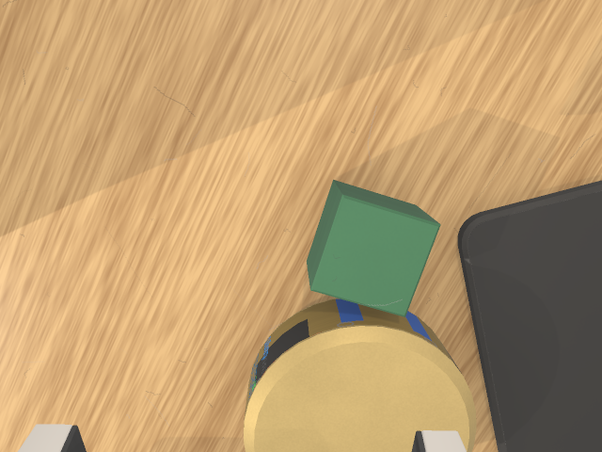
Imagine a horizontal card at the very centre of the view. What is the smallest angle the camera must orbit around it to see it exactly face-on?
14 deg
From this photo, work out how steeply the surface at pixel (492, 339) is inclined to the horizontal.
0 deg
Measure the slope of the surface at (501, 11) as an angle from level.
0 deg
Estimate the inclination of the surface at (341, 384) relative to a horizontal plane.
0 deg
